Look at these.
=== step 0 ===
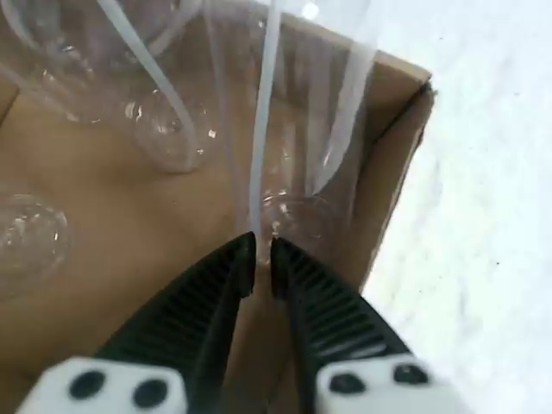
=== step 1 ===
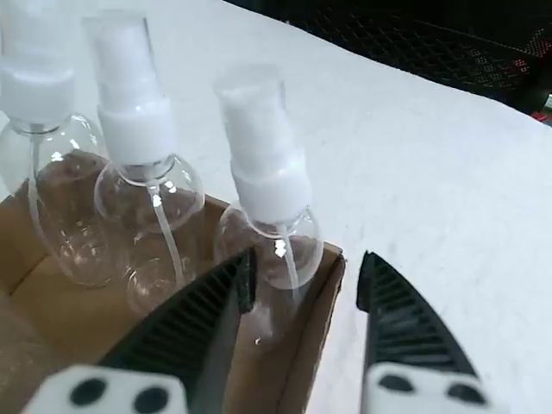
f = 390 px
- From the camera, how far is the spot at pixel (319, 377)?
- About 21.4 cm
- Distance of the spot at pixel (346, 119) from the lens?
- About 37.4 cm
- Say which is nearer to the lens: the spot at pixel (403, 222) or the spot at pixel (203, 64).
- The spot at pixel (403, 222)
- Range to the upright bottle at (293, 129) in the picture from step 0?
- About 17.7 cm
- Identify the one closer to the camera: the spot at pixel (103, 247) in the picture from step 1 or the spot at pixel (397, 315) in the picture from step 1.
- The spot at pixel (397, 315) in the picture from step 1
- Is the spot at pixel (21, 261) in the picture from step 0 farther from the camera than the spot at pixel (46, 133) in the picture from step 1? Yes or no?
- Yes
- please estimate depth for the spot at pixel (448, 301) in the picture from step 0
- About 16.7 cm
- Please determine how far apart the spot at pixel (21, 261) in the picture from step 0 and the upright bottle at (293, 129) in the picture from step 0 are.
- About 13.1 cm
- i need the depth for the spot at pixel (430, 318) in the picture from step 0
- About 16.5 cm
